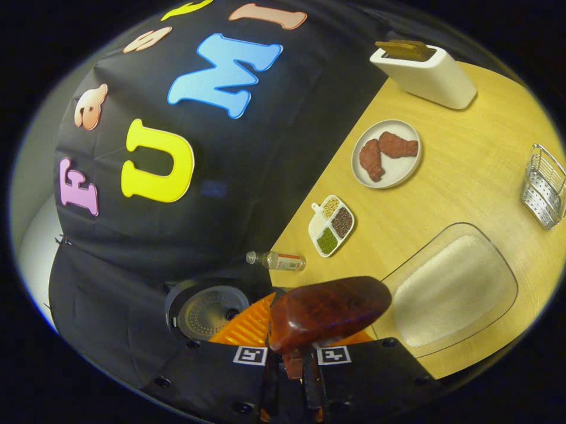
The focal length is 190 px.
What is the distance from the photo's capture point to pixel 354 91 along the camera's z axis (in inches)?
20.33

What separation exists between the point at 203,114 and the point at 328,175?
486mm

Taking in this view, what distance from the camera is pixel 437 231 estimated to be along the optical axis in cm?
25.4

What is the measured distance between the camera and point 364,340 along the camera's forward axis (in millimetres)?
69

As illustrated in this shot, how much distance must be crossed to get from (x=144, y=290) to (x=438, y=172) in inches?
56.89

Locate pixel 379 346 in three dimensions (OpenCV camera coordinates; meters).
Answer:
(0.043, 0.069, 0.055)

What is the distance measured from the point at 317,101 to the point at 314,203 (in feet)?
1.334

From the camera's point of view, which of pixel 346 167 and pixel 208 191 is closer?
pixel 346 167

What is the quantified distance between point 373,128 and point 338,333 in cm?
52.0

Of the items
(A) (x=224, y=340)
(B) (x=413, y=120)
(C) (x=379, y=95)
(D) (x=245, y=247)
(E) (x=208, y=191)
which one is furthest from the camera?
(D) (x=245, y=247)

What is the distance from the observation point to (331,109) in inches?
22.01

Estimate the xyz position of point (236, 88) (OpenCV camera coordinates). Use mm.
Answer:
(-156, -455, 472)

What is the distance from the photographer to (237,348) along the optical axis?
61 mm

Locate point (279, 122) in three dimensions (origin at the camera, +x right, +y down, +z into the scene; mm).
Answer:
(-15, -342, 570)

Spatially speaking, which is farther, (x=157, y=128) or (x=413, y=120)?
(x=157, y=128)

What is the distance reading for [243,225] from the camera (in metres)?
0.779

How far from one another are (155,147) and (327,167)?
61.5cm

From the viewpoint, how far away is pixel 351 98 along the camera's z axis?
0.534 metres

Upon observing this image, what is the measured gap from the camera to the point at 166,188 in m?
0.607

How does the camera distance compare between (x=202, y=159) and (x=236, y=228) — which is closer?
(x=202, y=159)

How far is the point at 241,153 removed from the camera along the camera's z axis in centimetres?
61.2

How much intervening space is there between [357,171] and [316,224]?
0.221m

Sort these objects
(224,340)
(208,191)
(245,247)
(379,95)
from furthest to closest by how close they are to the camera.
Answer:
1. (245,247)
2. (208,191)
3. (379,95)
4. (224,340)
